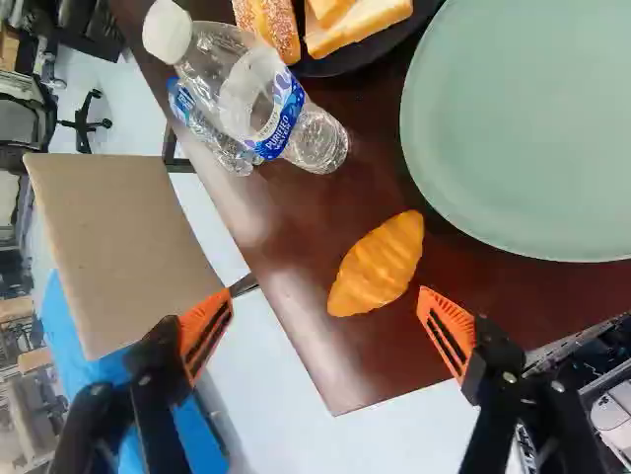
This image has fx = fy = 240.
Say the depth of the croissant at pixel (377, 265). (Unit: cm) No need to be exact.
22 centimetres.
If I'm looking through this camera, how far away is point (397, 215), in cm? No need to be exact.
23 centimetres.
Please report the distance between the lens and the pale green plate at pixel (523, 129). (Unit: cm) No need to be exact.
19 centimetres.
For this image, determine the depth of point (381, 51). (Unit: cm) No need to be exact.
23 centimetres.
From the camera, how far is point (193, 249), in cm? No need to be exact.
58 centimetres.
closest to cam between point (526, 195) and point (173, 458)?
Point (173, 458).
